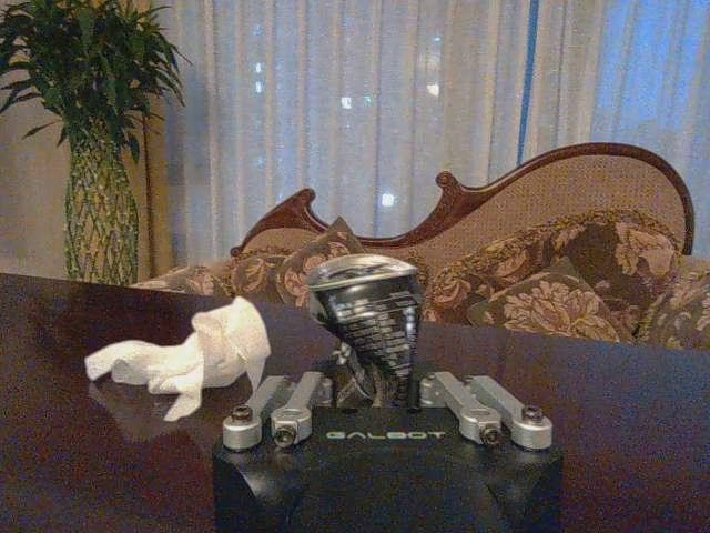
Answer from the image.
### Compute the depth of point [110, 249] in camera coordinates. In centimeters, please. No need to be exact. Don't use digits.
Two hundred nine centimetres

### How far does the white paper wad at [190, 353] lie from the point of view of this shot, in centimeters? No need to be exact. Don't use digits.
Twenty-nine centimetres

### distance from point [465, 137] to the white paper wad at [190, 353], in centimeters? No need to be exact. Don't use digits.
Two hundred fourteen centimetres

